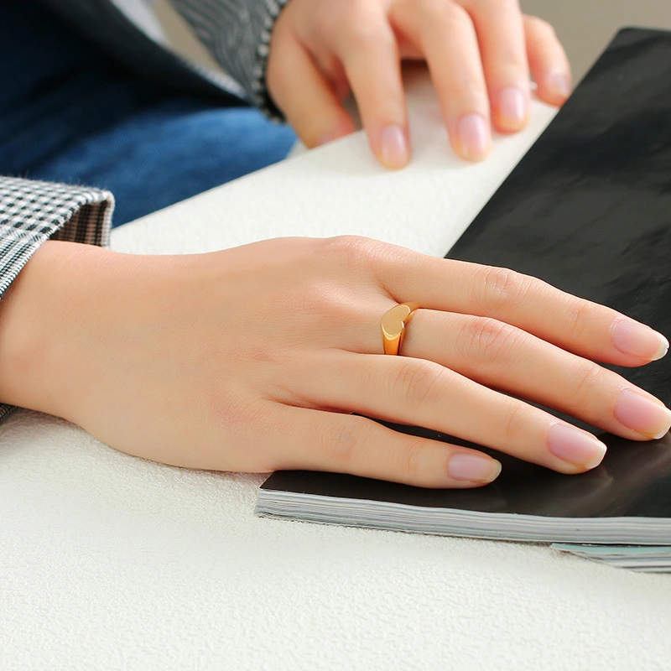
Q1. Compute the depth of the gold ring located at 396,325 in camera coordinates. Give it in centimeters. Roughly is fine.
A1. 29

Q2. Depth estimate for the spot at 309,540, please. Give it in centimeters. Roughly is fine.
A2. 27

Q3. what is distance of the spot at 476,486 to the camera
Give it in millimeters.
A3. 264

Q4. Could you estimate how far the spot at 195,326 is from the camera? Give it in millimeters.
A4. 306

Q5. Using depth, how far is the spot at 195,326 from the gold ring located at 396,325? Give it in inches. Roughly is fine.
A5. 2

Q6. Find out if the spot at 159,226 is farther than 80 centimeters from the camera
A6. Nope.

